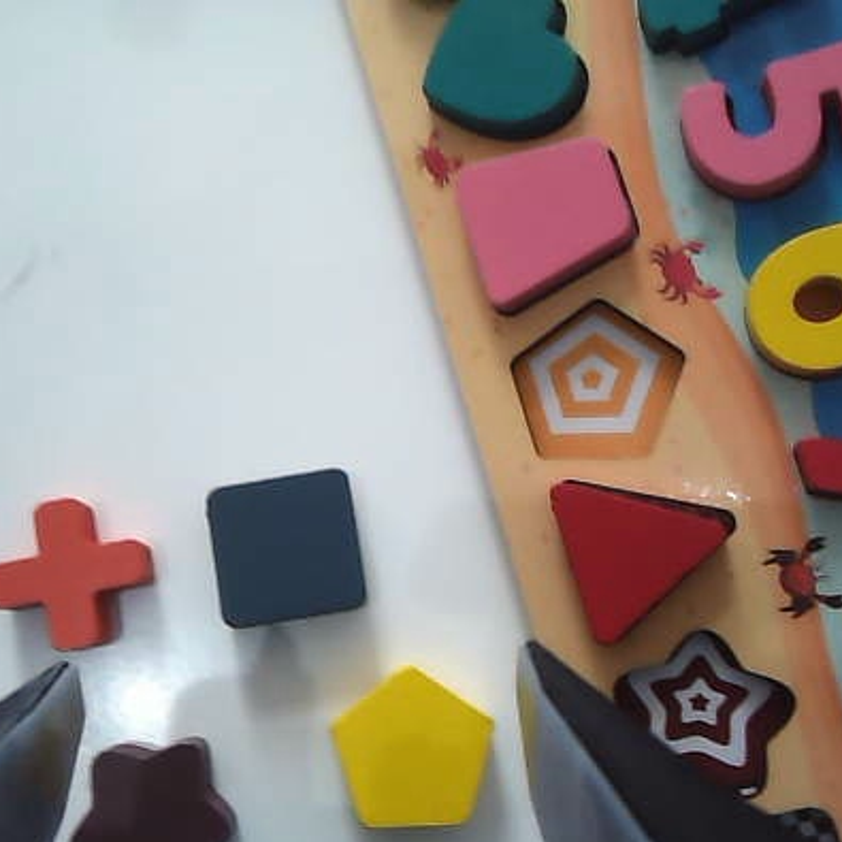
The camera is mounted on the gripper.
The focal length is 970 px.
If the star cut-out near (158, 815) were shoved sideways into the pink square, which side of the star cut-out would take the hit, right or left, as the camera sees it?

right

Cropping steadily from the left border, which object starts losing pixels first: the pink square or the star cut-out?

the star cut-out

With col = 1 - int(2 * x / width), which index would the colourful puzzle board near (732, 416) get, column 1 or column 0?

column 0

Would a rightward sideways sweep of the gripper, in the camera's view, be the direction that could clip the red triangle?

yes

